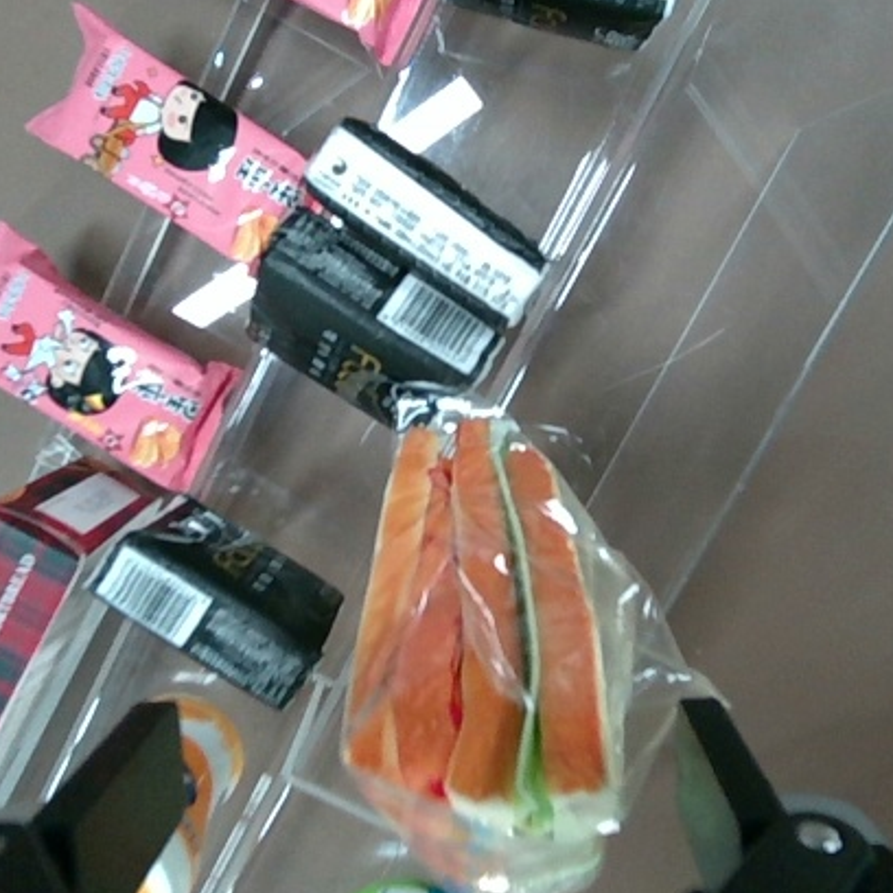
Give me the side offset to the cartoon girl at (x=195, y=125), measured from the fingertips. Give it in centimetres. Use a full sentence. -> To line the gripper up with the cartoon girl at (x=195, y=125), it needs to move 10.0 centimetres left.
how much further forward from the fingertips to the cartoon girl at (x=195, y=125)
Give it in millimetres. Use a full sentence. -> The along-axis distance from the fingertips to the cartoon girl at (x=195, y=125) works out to 177 millimetres.
